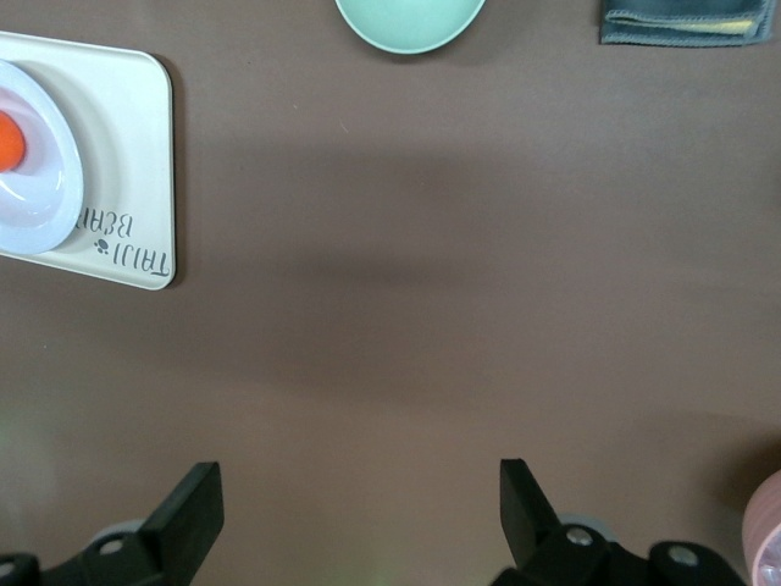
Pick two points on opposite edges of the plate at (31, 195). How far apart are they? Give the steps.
Real size ≈ 19.8 cm
Edges: (41, 88), (41, 252)
Size in the image = 252 - 88 = 164 px
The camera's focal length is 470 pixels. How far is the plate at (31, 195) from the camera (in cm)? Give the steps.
Depth = focal length · real size / size in the image = 470 · 19.8 / 164 = 56.7 cm
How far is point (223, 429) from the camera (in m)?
0.635
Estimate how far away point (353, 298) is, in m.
0.530
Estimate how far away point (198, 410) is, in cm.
63.5
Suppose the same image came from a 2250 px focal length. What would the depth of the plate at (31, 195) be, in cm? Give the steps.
Depth = focal length · real size / size in the image = 2250 · 19.8 / 164 = 271.6 cm
